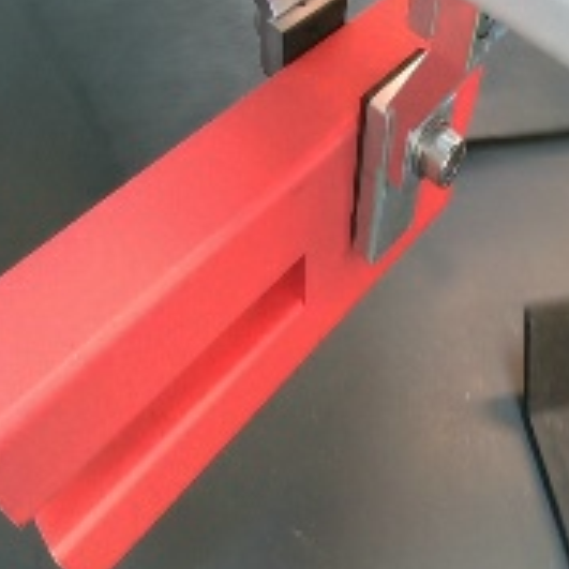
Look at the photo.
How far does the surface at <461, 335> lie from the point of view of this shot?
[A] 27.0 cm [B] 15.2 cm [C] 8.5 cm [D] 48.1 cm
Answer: [A] 27.0 cm
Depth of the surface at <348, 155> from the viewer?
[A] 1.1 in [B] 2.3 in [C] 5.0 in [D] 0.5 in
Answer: [C] 5.0 in
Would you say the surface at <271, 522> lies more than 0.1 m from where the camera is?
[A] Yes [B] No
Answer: [A] Yes
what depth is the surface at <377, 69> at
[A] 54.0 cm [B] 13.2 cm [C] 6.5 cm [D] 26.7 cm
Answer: [B] 13.2 cm
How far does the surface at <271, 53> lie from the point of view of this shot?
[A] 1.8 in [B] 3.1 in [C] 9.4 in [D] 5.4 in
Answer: [D] 5.4 in
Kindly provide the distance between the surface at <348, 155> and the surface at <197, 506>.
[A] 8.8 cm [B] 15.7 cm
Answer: [B] 15.7 cm
